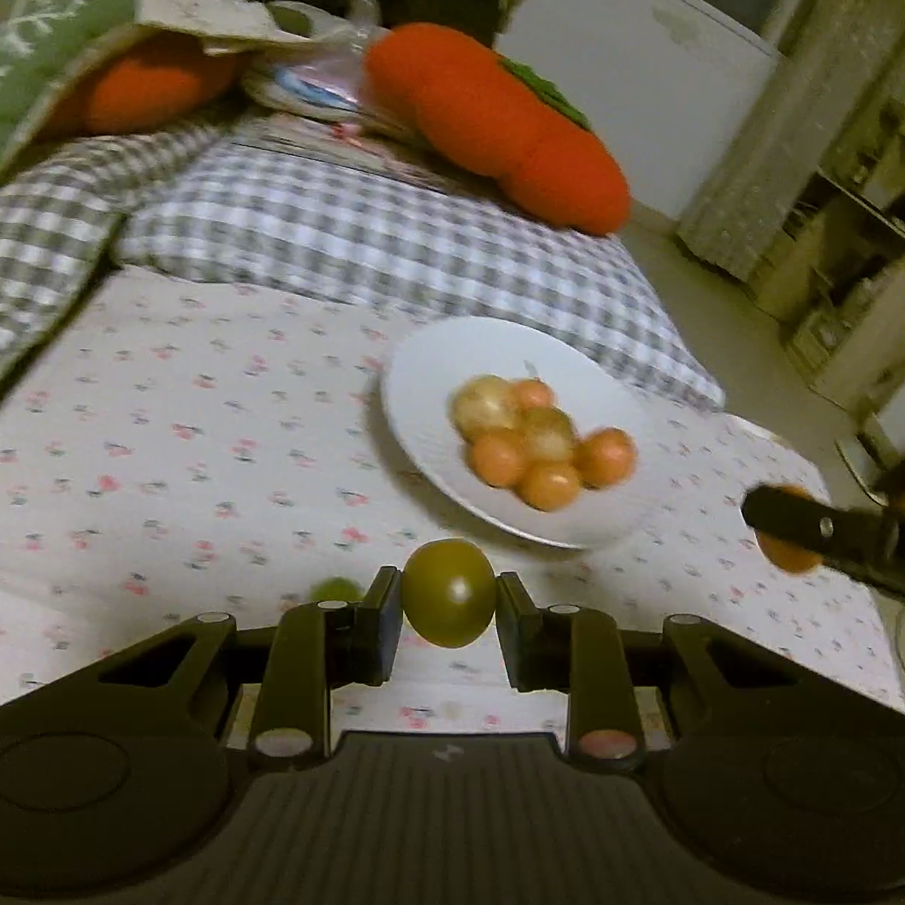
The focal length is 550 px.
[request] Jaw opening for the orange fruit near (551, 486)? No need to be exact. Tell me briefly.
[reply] The orange fruit near (551, 486) measures 39 millimetres across.
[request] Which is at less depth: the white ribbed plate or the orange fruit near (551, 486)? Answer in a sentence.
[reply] Of the white ribbed plate and the orange fruit near (551, 486), the camera is closer to the orange fruit.
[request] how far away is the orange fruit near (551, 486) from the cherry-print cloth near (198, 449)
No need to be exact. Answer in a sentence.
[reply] The distance from the cherry-print cloth near (198, 449) to the orange fruit near (551, 486) is 217 millimetres.
